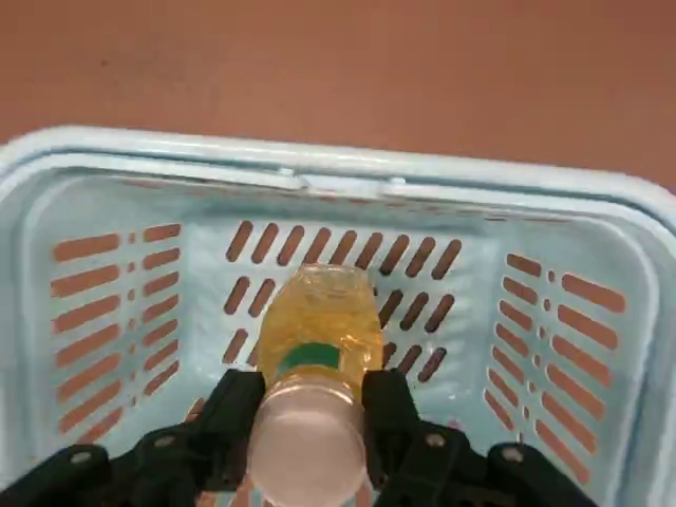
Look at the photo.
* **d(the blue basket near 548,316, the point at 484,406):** 0.114 m
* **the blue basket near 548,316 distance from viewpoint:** 0.262 m
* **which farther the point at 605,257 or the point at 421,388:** the point at 421,388
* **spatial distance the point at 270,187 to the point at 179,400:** 0.240 m
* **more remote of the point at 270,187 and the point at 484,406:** the point at 484,406
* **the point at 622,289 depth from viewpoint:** 0.196 m
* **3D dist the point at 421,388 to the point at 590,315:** 0.178 m
